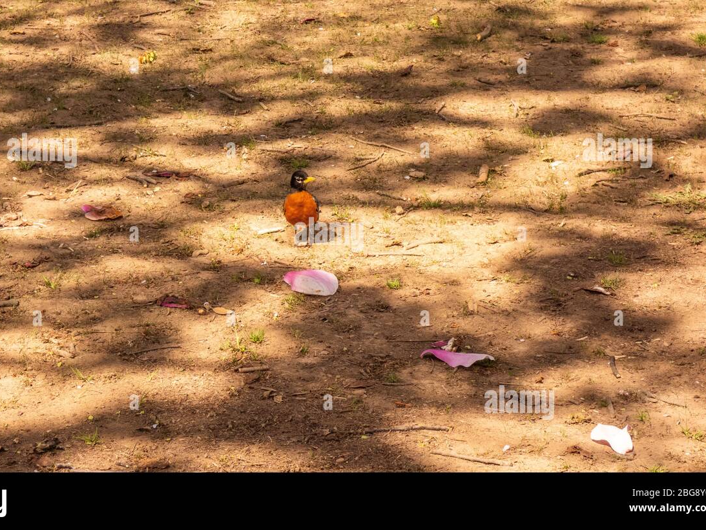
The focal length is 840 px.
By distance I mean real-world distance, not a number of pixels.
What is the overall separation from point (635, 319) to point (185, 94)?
565cm

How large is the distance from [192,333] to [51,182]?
9.47ft

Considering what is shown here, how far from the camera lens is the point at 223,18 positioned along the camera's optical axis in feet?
36.1

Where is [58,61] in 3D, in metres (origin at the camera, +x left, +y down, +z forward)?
(3.54, -2.44, 9.96)

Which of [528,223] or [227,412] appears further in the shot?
[528,223]

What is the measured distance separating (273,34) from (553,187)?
454cm

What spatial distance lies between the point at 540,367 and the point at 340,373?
135cm

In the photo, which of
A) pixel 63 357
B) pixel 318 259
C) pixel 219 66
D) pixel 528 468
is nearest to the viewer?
pixel 528 468

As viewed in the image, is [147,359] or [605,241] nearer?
[147,359]

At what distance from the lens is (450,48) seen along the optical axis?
10352 mm

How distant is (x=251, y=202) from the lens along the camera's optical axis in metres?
7.72

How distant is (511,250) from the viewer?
7.05m

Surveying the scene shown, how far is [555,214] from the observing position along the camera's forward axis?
24.8 ft

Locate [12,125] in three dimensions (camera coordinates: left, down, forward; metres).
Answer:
(3.60, -1.48, 8.75)

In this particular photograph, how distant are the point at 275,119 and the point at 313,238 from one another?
2352mm

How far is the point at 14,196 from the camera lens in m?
7.69

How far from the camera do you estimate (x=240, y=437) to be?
509 cm

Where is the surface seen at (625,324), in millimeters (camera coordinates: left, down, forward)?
(-1977, 434, 6130)

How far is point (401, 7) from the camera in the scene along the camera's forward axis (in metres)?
11.2

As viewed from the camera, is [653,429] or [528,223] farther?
[528,223]

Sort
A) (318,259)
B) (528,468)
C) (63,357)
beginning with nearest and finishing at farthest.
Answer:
(528,468) < (63,357) < (318,259)

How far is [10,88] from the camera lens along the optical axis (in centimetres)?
938

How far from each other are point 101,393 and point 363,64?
5.95 m
